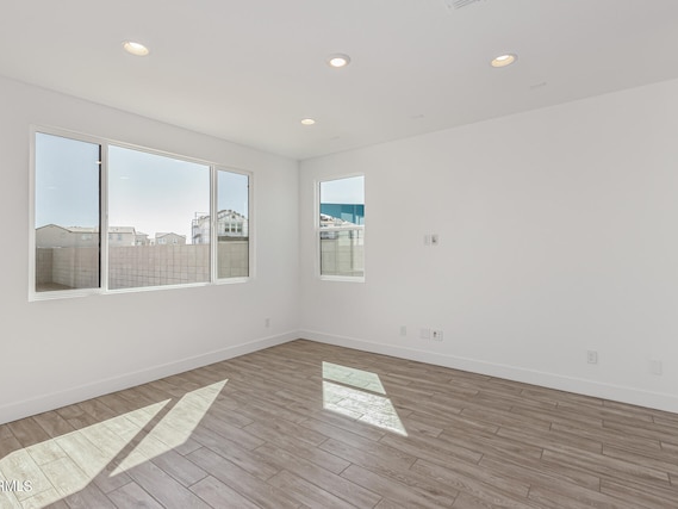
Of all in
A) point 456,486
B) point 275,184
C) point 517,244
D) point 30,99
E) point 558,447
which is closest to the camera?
point 456,486

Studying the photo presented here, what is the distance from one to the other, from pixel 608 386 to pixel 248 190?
178 inches

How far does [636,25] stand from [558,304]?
2297 millimetres

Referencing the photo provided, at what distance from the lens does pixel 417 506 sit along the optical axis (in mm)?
1909

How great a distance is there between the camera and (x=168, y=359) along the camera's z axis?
12.8 feet

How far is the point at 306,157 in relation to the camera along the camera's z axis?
17.9 feet

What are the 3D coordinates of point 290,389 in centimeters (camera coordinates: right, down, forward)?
(-48, 132, 354)

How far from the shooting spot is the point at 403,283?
4569 millimetres

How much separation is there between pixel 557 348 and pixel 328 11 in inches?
137

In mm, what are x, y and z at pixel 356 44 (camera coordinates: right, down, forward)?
(118, -1414, 2449)

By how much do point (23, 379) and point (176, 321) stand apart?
1.38m

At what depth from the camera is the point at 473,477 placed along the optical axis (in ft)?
7.06

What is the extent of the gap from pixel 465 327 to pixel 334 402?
5.80ft

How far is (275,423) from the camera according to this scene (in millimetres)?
2822

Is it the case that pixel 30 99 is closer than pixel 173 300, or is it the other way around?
pixel 30 99

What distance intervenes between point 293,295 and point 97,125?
3.27 meters

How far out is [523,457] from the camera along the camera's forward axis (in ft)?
7.79

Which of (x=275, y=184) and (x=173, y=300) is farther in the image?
(x=275, y=184)

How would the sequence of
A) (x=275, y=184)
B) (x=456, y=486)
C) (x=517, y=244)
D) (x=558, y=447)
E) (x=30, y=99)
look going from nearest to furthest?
(x=456, y=486), (x=558, y=447), (x=30, y=99), (x=517, y=244), (x=275, y=184)

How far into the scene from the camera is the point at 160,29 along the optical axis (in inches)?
87.9

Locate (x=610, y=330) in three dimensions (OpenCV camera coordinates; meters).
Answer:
(2.43, 0.68, 3.31)

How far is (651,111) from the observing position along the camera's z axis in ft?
10.3

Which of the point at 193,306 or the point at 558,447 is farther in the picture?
the point at 193,306
